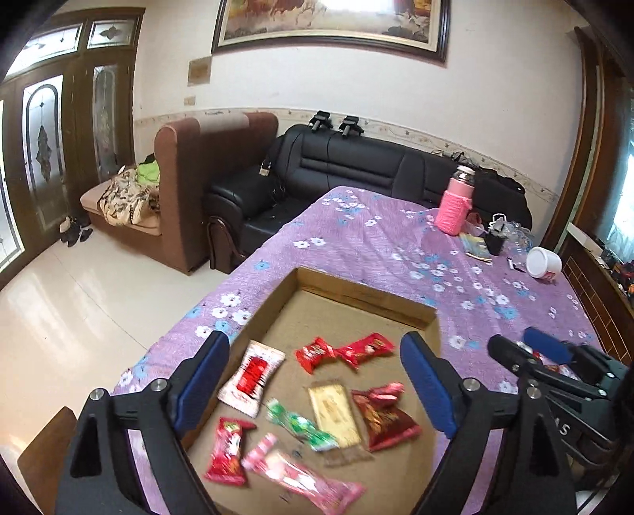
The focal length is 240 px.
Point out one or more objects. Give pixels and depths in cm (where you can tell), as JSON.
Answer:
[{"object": "small book", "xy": [478, 246], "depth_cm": 53.9}, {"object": "black sofa", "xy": [357, 166], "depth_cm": 143.4}, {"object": "tipped white tub", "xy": [544, 264]}, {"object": "brown sofa", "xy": [190, 190], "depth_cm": 114.4}, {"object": "black cup", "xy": [497, 240], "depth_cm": 52.1}, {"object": "shallow cardboard box", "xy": [357, 291], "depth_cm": 31.8}]

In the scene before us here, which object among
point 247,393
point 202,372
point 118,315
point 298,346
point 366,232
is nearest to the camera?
point 202,372

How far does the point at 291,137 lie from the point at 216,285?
3.586 feet

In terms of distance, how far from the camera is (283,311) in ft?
1.01

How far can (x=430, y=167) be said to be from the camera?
131.9 cm

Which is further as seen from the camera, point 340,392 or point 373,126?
point 373,126

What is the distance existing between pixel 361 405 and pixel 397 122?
1.74 metres

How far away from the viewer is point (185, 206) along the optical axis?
115.8 cm

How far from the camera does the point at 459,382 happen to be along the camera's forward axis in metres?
0.07

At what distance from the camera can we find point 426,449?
15.9 centimetres

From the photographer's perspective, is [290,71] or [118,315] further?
[290,71]

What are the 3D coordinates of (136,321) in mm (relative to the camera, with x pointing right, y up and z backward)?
(-1001, -307, -1071)

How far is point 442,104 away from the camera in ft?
4.01

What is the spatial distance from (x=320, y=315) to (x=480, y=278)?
1.157 feet

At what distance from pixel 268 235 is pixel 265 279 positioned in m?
0.88

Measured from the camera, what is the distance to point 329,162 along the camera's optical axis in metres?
1.46

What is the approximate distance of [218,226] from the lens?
1.32 m

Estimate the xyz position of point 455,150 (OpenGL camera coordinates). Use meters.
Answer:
(0.981, 0.814, -1.361)
